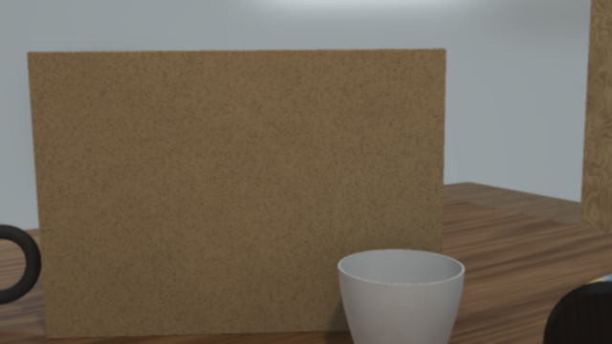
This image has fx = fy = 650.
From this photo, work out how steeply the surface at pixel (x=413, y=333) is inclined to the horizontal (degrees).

77

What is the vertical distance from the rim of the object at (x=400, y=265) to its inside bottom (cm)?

5

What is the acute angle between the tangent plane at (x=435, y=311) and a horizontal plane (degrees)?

80

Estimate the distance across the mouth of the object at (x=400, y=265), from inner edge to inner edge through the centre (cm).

7

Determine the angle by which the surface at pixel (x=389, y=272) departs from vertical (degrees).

9

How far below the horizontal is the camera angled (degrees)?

8

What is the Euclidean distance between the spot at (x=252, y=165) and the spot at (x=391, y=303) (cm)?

12

